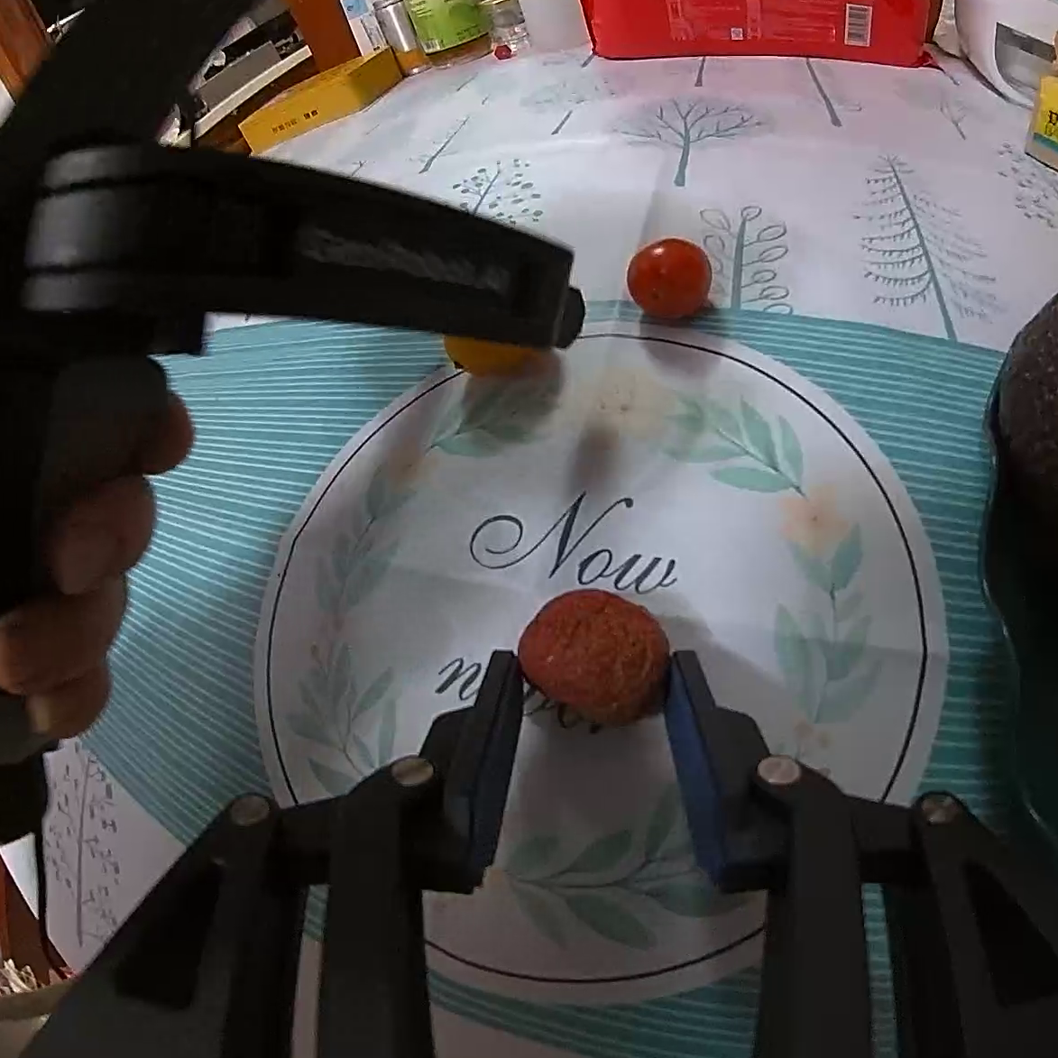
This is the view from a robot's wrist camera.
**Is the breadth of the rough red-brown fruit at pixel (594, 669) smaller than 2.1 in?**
yes

